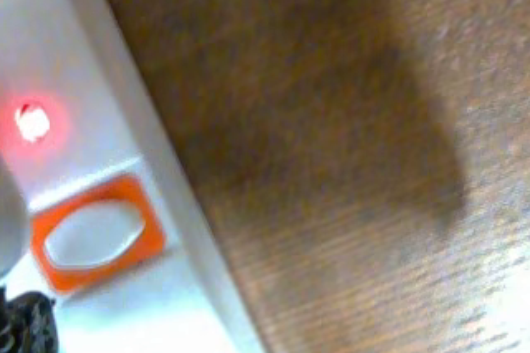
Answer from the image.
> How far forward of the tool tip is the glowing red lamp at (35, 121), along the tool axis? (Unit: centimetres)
1.4 cm.
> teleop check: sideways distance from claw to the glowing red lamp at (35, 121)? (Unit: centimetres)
4.9 cm to the left.
